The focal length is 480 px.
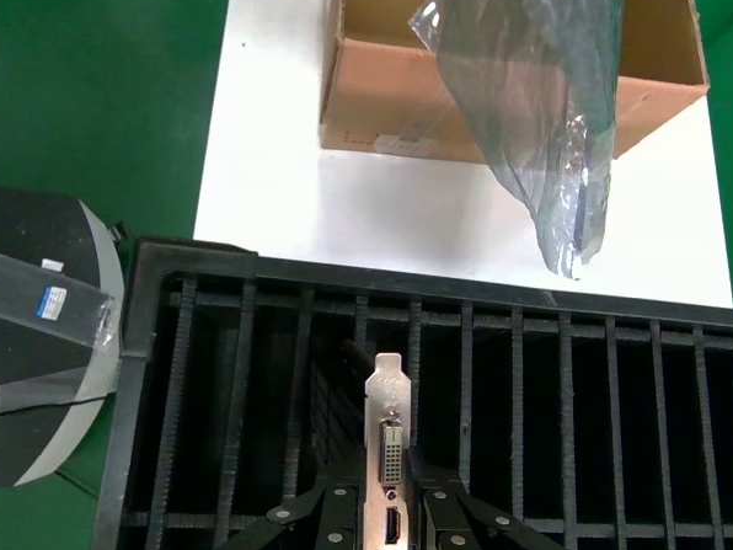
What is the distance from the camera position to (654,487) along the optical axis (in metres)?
0.353

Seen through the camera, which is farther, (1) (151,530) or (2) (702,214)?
(2) (702,214)

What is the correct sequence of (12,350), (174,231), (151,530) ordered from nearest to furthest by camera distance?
(151,530) → (12,350) → (174,231)

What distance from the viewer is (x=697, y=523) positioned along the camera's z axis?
13.79 inches

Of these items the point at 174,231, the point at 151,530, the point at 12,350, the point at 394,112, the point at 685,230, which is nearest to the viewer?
the point at 151,530

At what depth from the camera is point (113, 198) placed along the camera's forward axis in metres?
1.140

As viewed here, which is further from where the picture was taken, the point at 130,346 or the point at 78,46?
the point at 78,46

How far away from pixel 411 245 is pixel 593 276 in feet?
0.668

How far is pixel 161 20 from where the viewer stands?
1282 millimetres

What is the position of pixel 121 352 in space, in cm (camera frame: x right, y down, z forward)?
(-14.9, 4.7, 28.8)

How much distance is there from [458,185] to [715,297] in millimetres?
323

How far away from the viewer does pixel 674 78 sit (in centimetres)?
42.3

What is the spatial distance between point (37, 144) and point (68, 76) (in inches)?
7.81

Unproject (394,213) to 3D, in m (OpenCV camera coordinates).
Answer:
(0.028, -0.063, 0.501)

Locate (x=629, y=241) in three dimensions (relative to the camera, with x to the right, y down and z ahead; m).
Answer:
(0.294, -0.037, 0.541)

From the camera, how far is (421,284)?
0.335 meters

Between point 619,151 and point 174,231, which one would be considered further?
point 174,231

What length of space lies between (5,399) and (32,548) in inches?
16.08

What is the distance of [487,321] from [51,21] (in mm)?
1424

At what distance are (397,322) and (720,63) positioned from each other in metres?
0.970

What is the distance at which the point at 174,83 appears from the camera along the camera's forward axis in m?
1.247

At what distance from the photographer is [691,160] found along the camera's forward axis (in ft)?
1.916

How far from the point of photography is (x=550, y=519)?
333 mm
